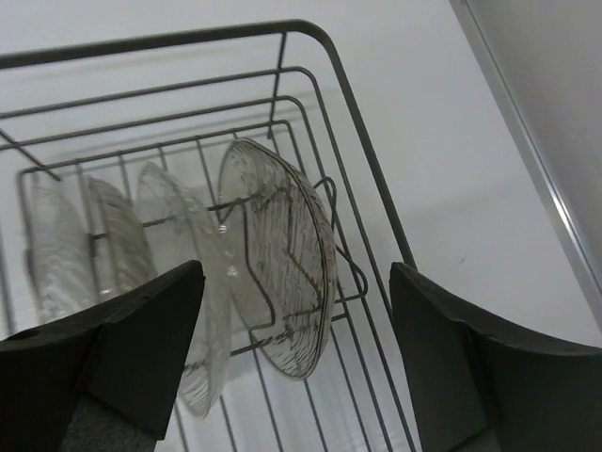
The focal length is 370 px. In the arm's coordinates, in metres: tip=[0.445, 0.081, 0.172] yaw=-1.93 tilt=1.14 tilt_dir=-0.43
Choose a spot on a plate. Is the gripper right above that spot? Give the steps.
Plate: pixel (61, 259)
Going straight down, the gripper lands at: (271, 296)
Offset right in the picture ≈ -0.101 m
Offset up in the picture ≈ 0.006 m
Picture right, in the arm's axes = (cos(yaw), sin(yaw)) = (cos(-1.93), sin(-1.93)) = (-0.352, -0.936)
Picture up, in the arm's axes = (-sin(yaw), cos(yaw)) = (0.936, -0.352)
Move = offset right * picture right + offset up * picture up = -0.101 * (-0.352, -0.936) + 0.006 * (0.936, -0.352) = (0.041, 0.092) m
Goal = tip + move = (0.445, 0.081) + (0.041, 0.092) = (0.486, 0.173) m
Length of the move = sqrt(0.041^2 + 0.092^2) = 0.101 m
Lined up (within 0.02 m)? 0.101 >= 0.02, so no
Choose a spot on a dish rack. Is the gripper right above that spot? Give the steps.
Dish rack: pixel (174, 121)
Going straight down, the gripper lands at: (271, 296)
Offset right in the picture ≈ -0.089 m
Offset up in the picture ≈ 0.147 m
Picture right, in the arm's axes = (cos(yaw), sin(yaw)) = (cos(-1.93), sin(-1.93)) = (-0.352, -0.936)
Picture up, in the arm's axes = (-sin(yaw), cos(yaw)) = (0.936, -0.352)
Move = offset right * picture right + offset up * picture up = -0.089 * (-0.352, -0.936) + 0.147 * (0.936, -0.352) = (0.169, 0.032) m
Goal = tip + move = (0.445, 0.081) + (0.169, 0.032) = (0.614, 0.113) m
Length of the move = sqrt(0.169^2 + 0.032^2) = 0.172 m
Lined up (within 0.02 m)? 0.172 >= 0.02, so no
